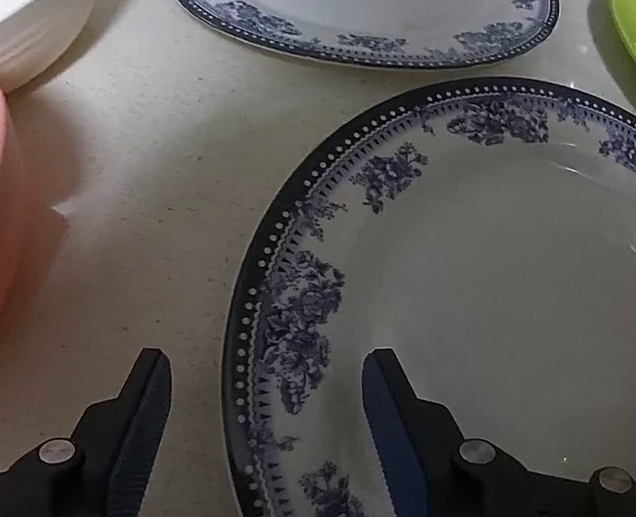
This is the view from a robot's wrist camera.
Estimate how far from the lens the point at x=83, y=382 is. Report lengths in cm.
12.7
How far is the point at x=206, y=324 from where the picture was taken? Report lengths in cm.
13.8
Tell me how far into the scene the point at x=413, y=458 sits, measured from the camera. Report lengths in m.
0.079
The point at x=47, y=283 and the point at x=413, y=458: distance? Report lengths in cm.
12.5
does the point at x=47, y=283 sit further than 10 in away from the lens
Nope
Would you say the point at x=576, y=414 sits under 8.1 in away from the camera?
Yep
